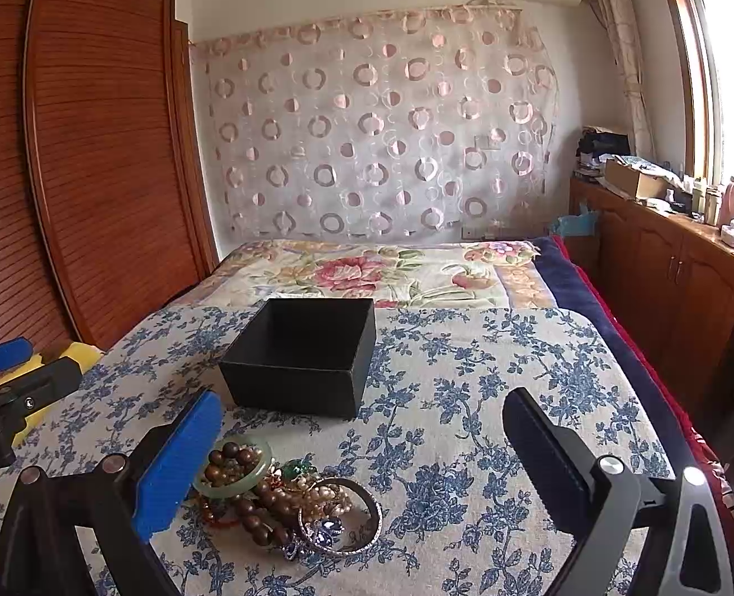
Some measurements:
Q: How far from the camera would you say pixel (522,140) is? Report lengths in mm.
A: Approximately 1804 mm.
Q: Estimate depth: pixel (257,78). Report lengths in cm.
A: Roughly 182.4 cm.
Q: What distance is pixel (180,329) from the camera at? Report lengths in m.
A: That's 0.464 m.
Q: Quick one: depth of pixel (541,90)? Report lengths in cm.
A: It's about 163.9 cm away.
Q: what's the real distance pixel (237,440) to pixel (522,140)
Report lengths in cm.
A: I'd say 217.2 cm.
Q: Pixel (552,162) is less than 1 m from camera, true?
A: No.
